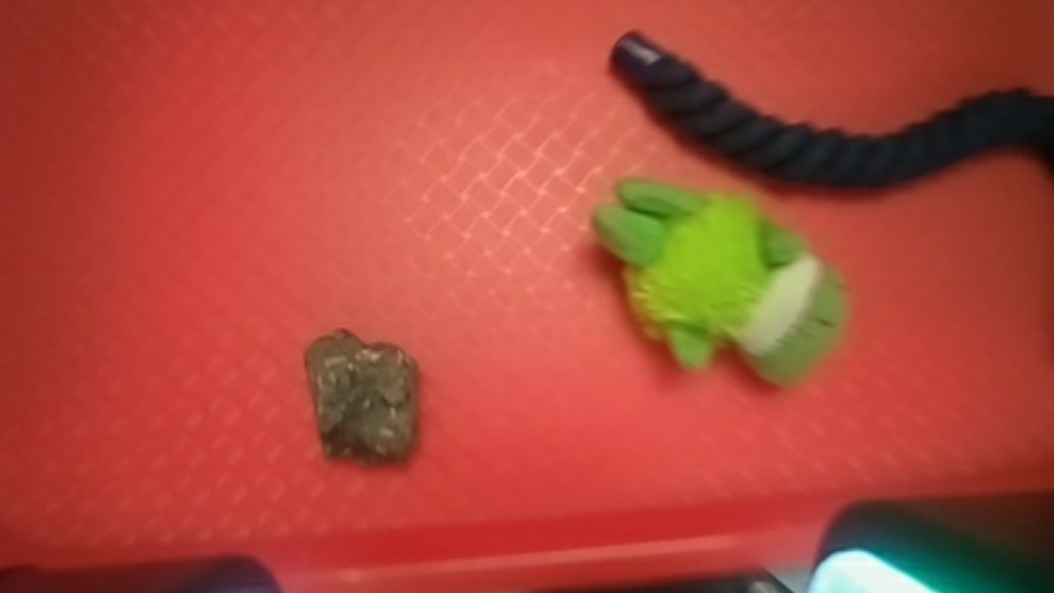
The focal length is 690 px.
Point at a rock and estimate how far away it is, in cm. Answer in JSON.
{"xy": [364, 382], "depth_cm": 18.1}
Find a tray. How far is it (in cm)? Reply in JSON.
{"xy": [272, 100], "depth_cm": 20.4}
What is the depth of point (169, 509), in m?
0.195
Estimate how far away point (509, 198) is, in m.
0.207
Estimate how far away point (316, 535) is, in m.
0.195
